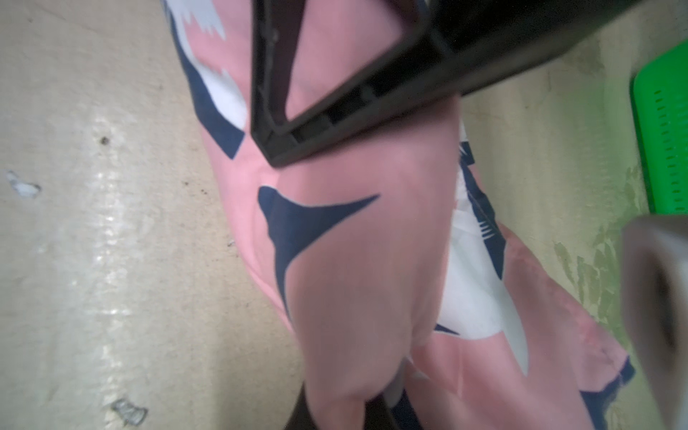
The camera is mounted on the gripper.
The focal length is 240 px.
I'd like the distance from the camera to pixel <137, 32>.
9.7 centimeters

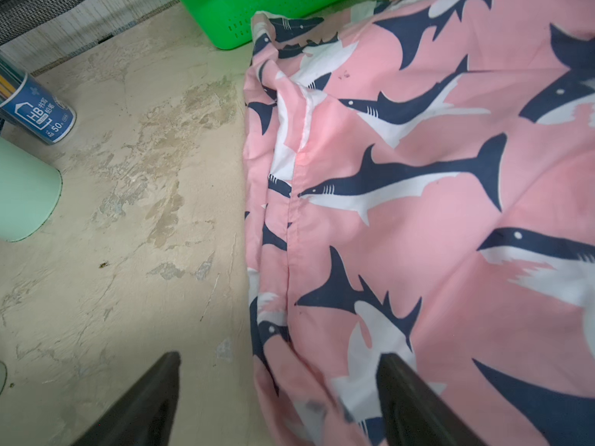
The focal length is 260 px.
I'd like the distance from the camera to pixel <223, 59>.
33.7 centimeters

